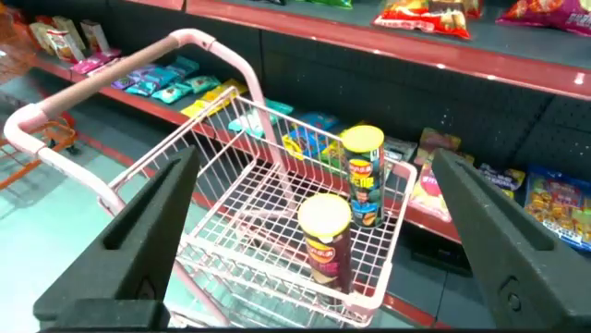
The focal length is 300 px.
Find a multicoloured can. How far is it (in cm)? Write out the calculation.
Position in the image: (364, 137)
Endpoints: (348, 176), (383, 175)
Size in the image = √((383 - 348)² + (176 - 175)²) = 35 px
Physical size ≈ 6.1 cm
Distance from the camera = focal length · physical size / size in the image = 300 · 6.1 / 35 = 52.3 cm
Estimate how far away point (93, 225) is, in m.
1.42
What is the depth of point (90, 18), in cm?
153.2
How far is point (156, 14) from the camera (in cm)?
127.4
